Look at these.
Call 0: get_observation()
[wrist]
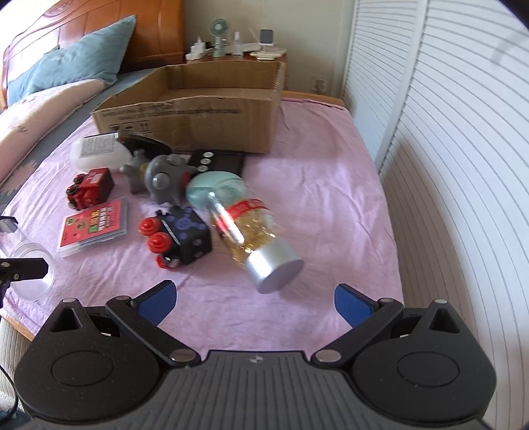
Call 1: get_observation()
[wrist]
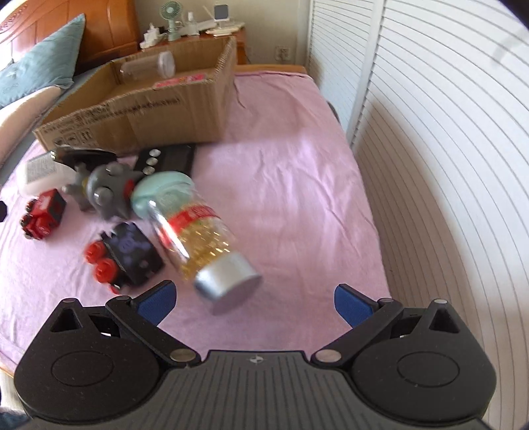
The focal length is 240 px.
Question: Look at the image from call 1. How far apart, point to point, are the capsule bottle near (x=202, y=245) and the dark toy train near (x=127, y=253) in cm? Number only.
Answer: 6.1

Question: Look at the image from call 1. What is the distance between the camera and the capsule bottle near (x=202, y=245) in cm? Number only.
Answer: 14.4

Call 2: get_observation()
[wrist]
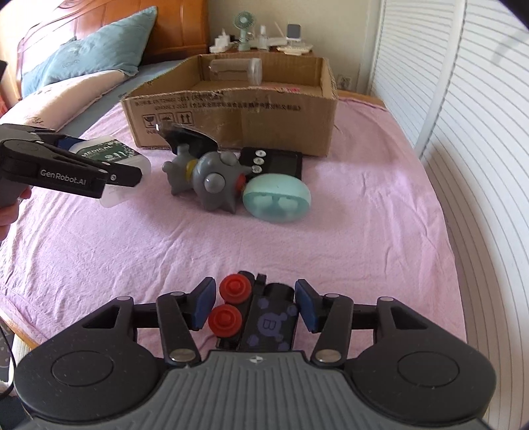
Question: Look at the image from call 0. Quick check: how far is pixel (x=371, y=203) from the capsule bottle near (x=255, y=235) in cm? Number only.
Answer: 14.8

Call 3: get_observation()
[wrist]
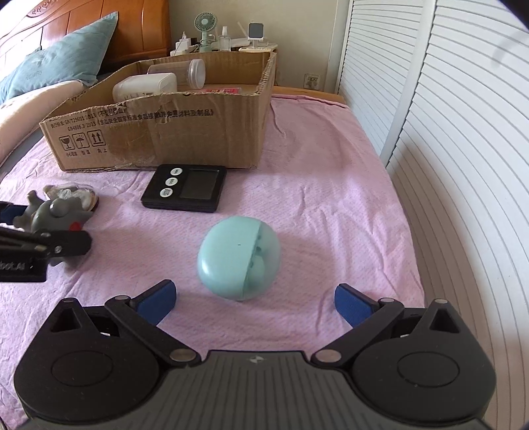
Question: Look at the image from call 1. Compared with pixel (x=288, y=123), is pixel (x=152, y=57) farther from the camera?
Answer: Yes.

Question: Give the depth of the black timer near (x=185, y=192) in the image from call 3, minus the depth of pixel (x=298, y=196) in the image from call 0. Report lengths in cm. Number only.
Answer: -5.8

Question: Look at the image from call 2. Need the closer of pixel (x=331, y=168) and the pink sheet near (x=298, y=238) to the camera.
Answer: pink sheet near (x=298, y=238)

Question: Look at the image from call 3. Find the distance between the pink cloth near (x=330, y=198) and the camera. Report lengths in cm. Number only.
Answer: 20.9

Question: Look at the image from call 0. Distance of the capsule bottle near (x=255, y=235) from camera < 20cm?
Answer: Yes.

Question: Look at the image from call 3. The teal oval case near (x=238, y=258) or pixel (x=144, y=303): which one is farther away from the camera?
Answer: teal oval case near (x=238, y=258)

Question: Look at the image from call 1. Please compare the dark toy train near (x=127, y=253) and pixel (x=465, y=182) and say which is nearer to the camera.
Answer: dark toy train near (x=127, y=253)

